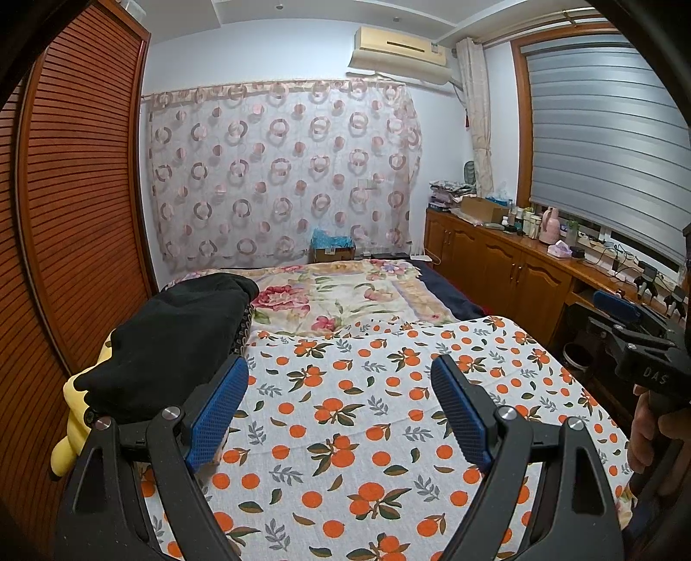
the spot at (250, 241) depth value = 2.0 m
the spot at (523, 130) camera depth = 1.3 m
the spot at (198, 138) depth beyond the spot at (156, 291) = 0.4 m
the spot at (250, 241) ↔ the spot at (517, 231) distance = 1.9 m
distance between the spot at (156, 291) and the spot at (198, 138) = 1.2 m
